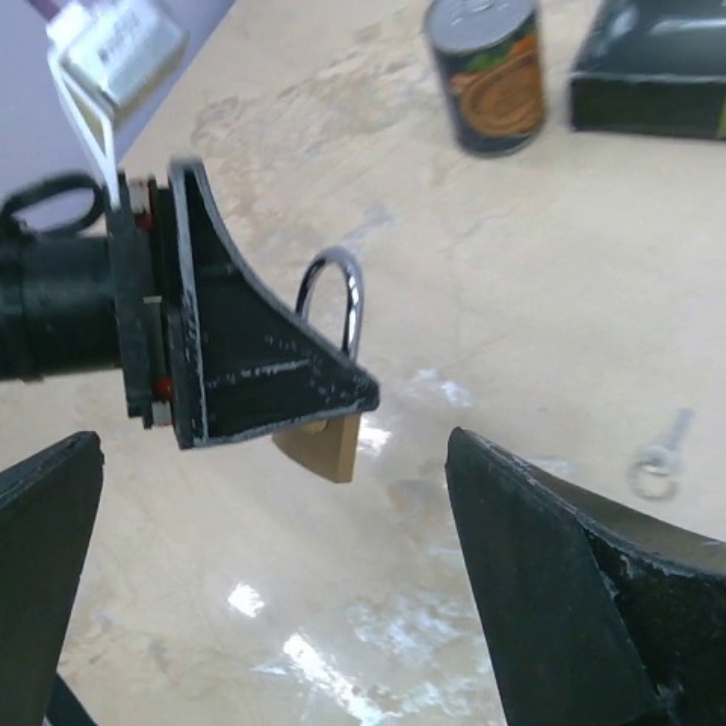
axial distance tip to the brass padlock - 6cm
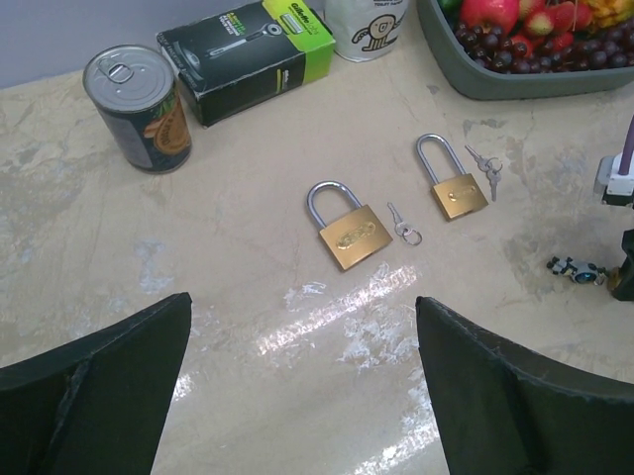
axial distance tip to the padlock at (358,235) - 20cm
